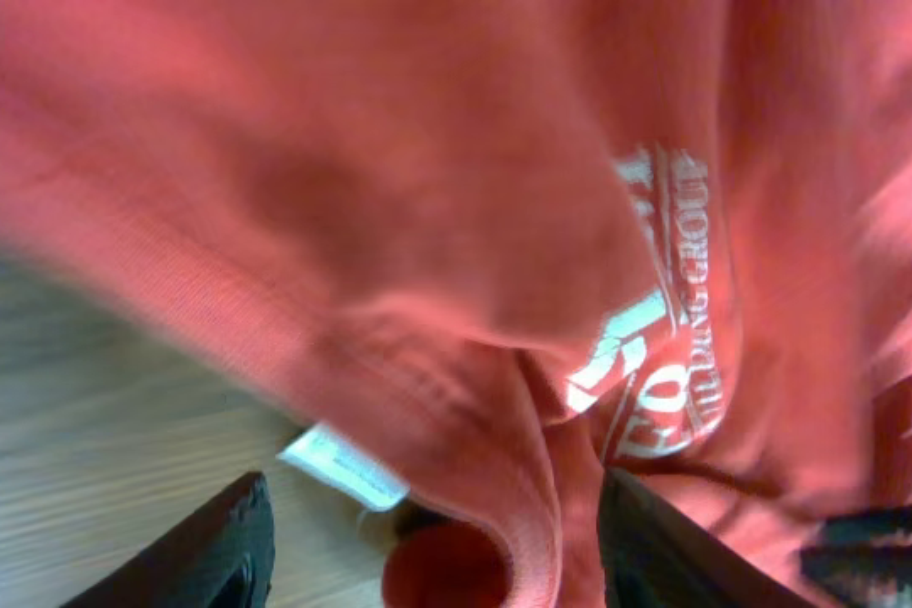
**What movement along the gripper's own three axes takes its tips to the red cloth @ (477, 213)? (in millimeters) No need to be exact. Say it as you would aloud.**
ten millimetres right; thirty-four millimetres up; fifty-six millimetres forward

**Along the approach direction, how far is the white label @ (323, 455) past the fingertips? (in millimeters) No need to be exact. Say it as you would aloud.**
thirty-three millimetres

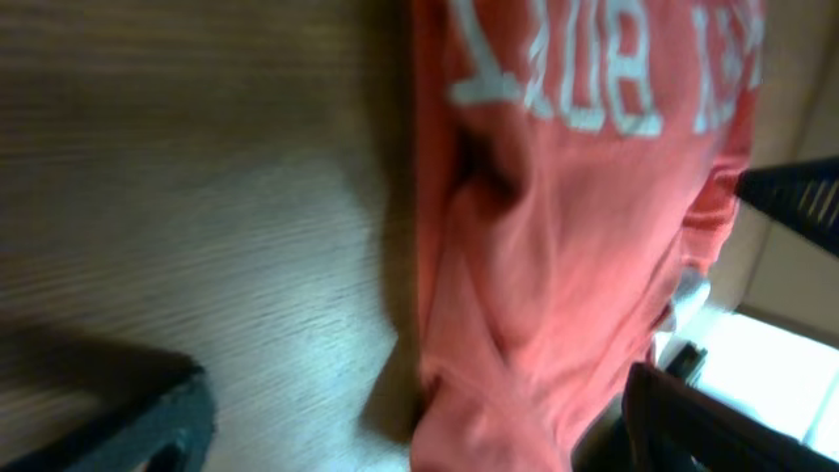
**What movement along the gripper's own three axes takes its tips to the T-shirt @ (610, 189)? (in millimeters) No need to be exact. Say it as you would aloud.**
sixty-six millimetres right; twenty-two millimetres up; sixty-eight millimetres forward

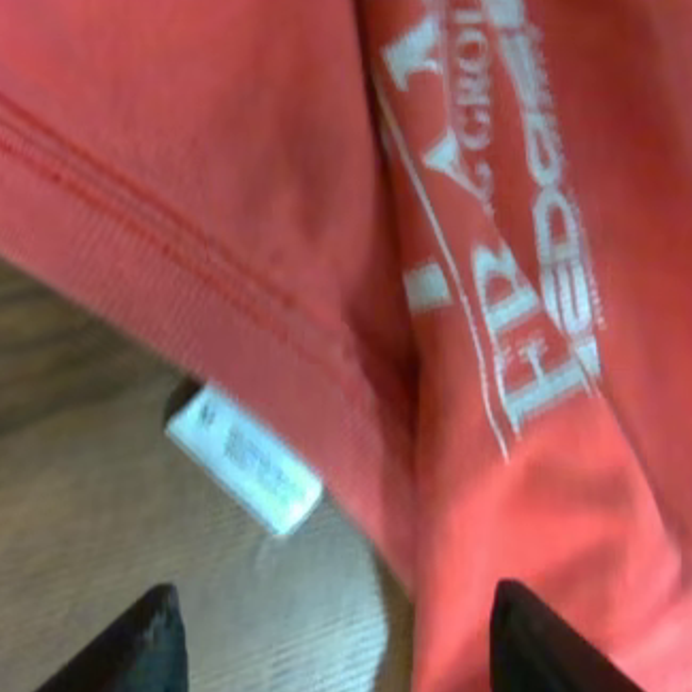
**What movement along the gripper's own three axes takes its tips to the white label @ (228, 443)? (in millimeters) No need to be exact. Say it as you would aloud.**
twenty-one millimetres left; zero millimetres up; forty-five millimetres forward

